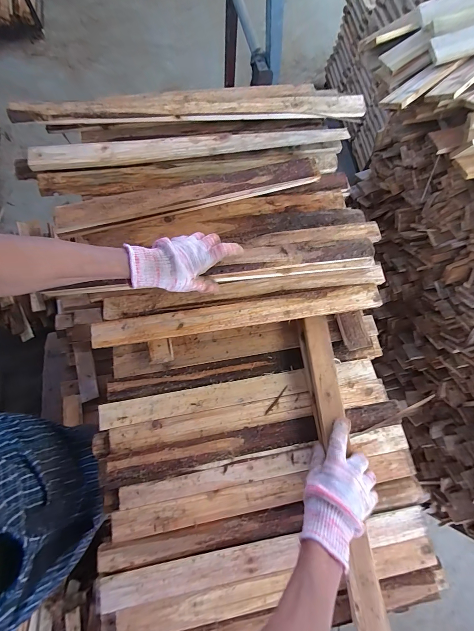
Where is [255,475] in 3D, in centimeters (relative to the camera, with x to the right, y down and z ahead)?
(3.1, 26.3, 47.3)

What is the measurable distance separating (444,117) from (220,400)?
1007mm

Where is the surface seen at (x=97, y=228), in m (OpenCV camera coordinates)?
(-0.247, -0.155, 0.510)

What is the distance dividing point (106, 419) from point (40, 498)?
133 mm

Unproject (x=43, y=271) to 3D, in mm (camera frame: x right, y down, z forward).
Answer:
(-239, -55, 356)

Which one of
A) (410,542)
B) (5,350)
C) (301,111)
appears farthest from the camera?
(5,350)

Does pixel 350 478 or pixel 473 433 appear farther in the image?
pixel 473 433

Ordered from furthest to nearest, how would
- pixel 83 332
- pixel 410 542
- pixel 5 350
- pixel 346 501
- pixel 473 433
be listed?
pixel 5 350, pixel 83 332, pixel 473 433, pixel 410 542, pixel 346 501

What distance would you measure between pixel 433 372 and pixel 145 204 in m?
1.291

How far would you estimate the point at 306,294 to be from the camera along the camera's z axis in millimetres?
504

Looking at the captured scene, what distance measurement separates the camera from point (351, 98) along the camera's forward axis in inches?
23.00

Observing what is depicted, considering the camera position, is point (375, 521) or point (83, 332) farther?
point (83, 332)

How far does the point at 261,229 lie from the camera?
54.0 centimetres

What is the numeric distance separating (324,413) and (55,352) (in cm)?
182.0

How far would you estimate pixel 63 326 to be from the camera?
1.347 m

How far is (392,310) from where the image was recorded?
1377 mm

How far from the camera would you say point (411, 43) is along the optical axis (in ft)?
2.614

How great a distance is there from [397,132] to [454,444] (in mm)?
1189

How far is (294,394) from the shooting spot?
0.516 meters

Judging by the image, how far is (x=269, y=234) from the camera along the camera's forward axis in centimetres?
54.0

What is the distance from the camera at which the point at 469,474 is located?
43.95 inches

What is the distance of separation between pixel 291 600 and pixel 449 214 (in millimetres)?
1181
